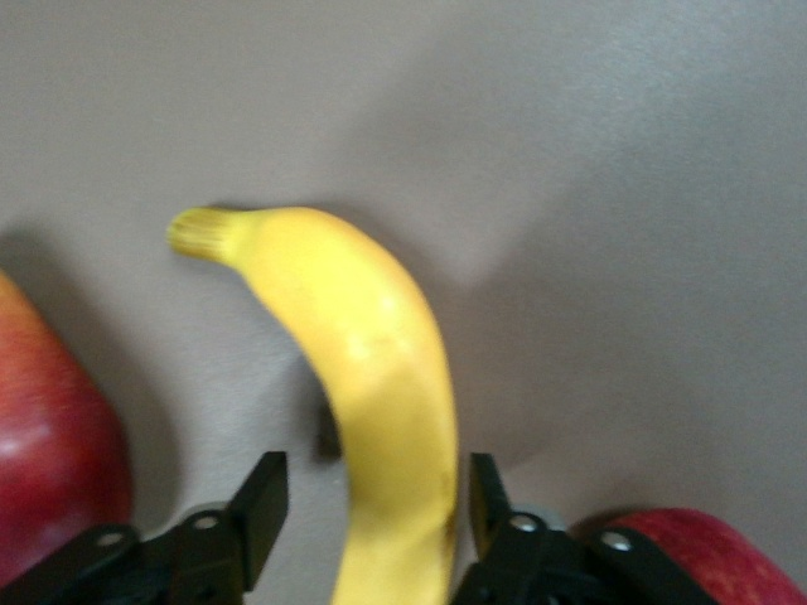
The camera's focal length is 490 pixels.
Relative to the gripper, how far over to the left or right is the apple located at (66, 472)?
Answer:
8.7 cm left
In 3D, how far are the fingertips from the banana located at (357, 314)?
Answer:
approx. 6.8 cm
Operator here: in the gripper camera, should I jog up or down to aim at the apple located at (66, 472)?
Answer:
up
